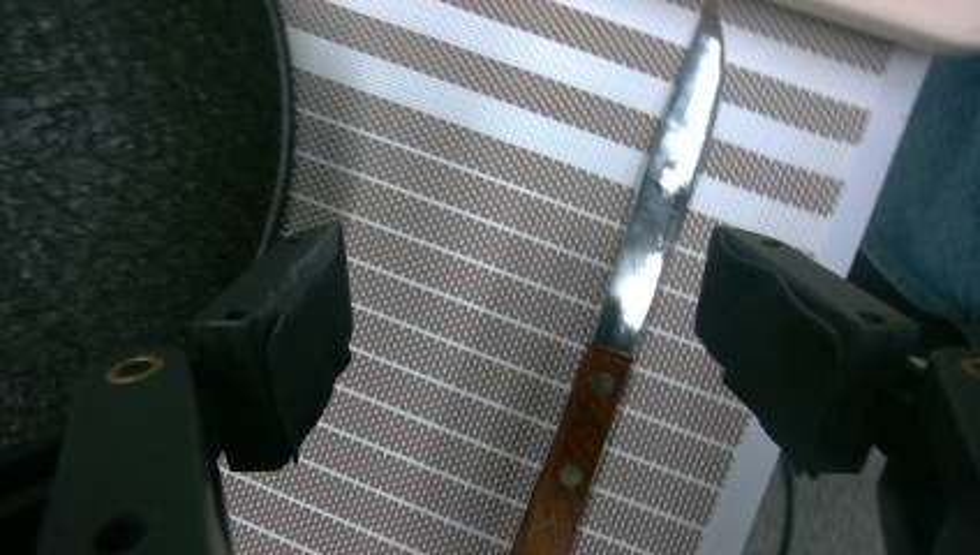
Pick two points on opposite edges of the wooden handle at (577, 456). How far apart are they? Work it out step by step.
True span ≈ 1.4 cm
Endpoints: (550, 447), (596, 463)
Span in the image = sqrt((596 - 550)^2 + (463 - 447)^2) = 49 px
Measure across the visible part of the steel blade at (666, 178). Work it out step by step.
True span ≈ 1.4 cm
Endpoints: (646, 171), (692, 187)
Span in the image = sqrt((692 - 646)^2 + (187 - 171)^2) = 49 px
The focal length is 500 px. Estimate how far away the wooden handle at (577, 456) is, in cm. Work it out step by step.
Distance from the camera = focal length * true span / span in the image = 500 * 1.4 / 49 = 14.3 cm
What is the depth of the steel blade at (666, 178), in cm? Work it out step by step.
Distance from the camera = focal length * true span / span in the image = 500 * 1.4 / 49 = 14.3 cm
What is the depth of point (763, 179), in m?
0.149
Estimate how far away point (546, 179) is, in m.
0.153
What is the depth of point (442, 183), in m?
0.154
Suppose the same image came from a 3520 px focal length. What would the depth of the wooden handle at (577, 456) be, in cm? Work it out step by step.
Distance from the camera = focal length * true span / span in the image = 3520 * 1.4 / 49 = 100.6 cm
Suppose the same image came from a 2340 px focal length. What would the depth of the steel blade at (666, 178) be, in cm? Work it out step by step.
Distance from the camera = focal length * true span / span in the image = 2340 * 1.4 / 49 = 66.9 cm
